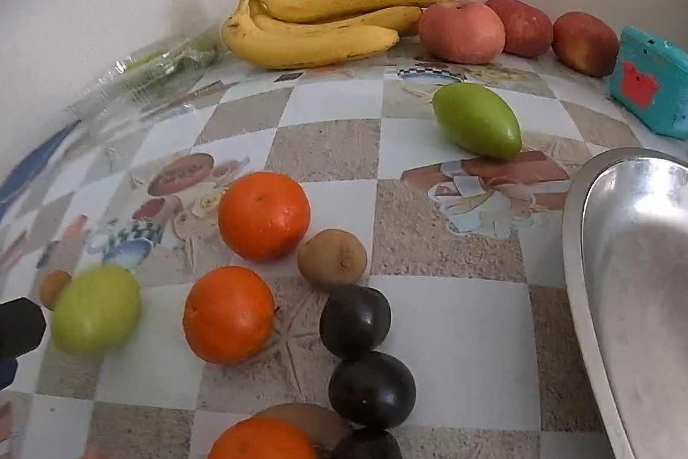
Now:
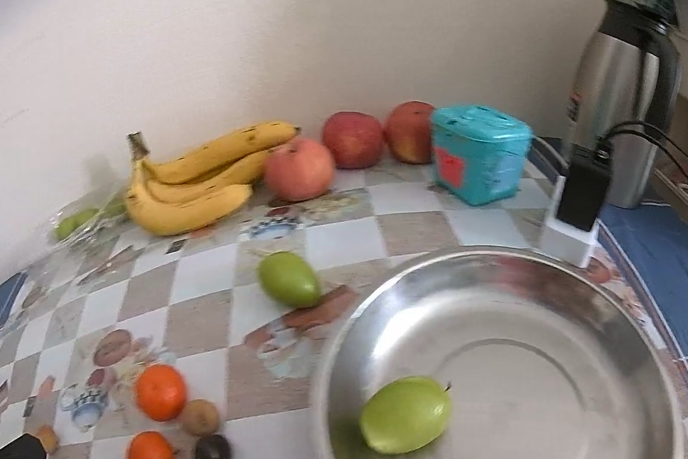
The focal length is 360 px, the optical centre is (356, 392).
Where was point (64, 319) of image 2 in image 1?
[116, 152]
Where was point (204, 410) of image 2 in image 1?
[347, 242]
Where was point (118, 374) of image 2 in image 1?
[184, 203]
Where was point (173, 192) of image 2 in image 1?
[289, 28]
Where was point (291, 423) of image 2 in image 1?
[488, 298]
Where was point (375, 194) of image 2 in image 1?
[550, 82]
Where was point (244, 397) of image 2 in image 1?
[406, 246]
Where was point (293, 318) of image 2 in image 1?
[476, 166]
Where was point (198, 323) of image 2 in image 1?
[326, 148]
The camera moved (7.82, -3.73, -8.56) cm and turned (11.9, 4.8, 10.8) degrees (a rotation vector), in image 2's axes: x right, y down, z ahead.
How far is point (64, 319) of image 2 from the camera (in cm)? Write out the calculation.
Same point in image 1: (116, 152)
Lens distortion: too large to triangulate
Depth by eye ≈ 31.7 cm
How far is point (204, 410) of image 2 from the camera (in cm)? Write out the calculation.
Same point in image 1: (347, 242)
Lens distortion: too large to triangulate
Depth by eye ≈ 22.2 cm
